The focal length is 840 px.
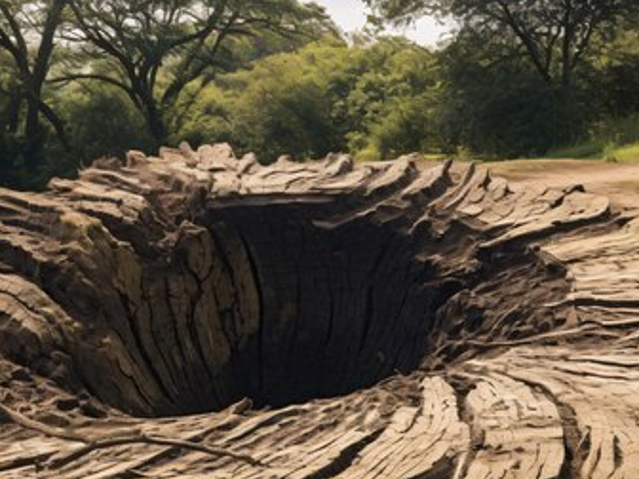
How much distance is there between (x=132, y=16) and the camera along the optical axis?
70.9 ft

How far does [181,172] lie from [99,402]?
2.92 m

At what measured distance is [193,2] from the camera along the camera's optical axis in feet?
72.5

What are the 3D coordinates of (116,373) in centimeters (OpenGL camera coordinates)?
(-126, -83, -514)

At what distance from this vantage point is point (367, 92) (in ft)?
75.0

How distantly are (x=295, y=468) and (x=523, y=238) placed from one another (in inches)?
127

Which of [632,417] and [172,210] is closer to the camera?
[632,417]

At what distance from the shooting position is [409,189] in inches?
269

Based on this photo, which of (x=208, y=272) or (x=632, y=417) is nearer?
(x=632, y=417)

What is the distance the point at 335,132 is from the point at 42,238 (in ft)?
56.9

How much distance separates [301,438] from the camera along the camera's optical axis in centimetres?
347

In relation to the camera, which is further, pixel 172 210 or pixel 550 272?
pixel 172 210

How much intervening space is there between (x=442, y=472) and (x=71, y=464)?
144 cm

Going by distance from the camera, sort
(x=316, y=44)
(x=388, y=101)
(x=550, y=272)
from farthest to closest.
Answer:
(x=316, y=44) > (x=388, y=101) > (x=550, y=272)

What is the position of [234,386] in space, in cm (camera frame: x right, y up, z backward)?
(-66, -115, -650)

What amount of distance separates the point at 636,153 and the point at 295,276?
7581mm

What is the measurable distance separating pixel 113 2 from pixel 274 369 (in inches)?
666

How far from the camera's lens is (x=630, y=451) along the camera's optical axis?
9.97 ft

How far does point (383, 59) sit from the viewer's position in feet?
82.8

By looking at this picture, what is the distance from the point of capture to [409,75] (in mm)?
21625

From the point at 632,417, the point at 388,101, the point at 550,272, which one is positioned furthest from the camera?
the point at 388,101

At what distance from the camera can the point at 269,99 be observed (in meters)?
22.4

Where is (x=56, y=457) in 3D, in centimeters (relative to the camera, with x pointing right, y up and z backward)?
(-106, -88, -330)
